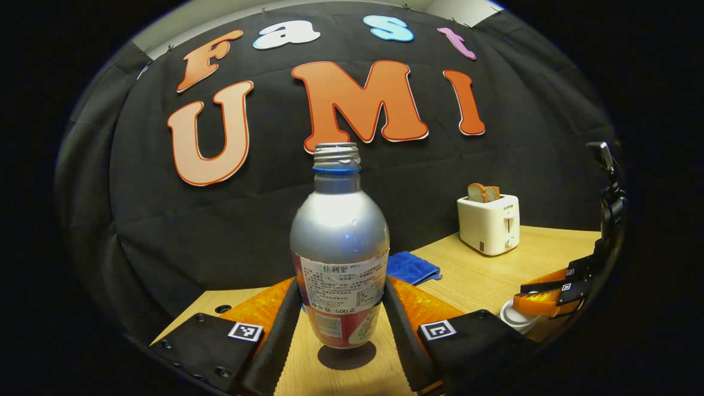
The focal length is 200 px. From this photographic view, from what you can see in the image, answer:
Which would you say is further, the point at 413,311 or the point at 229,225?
the point at 229,225

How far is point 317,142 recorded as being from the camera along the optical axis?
1.332 ft

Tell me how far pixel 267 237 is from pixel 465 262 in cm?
49.9

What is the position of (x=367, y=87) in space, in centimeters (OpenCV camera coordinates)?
(4.4, -31.1, 40.2)

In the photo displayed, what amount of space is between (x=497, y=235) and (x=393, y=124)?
1.333 feet

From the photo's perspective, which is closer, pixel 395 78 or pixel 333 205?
pixel 333 205

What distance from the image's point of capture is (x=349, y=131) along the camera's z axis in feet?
1.374

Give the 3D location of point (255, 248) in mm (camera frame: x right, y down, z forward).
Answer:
(-239, 146, 420)

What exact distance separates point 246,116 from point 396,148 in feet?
1.251

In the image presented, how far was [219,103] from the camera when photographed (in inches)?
13.51

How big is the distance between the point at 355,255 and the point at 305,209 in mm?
38

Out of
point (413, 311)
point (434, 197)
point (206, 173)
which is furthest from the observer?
point (434, 197)

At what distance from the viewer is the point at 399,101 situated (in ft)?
1.380

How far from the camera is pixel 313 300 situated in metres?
0.103

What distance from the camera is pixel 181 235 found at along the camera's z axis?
371 mm

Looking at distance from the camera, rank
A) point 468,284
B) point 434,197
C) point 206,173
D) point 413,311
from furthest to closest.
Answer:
point 434,197 > point 206,173 > point 468,284 > point 413,311

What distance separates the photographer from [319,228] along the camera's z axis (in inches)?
3.57

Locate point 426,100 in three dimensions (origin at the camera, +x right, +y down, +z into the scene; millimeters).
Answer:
(214, -306, 440)

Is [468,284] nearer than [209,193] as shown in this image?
Yes

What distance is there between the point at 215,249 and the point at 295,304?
0.448 metres

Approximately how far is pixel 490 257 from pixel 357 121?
1.677 ft

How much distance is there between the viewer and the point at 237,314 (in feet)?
0.241

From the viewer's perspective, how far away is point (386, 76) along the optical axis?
404 millimetres
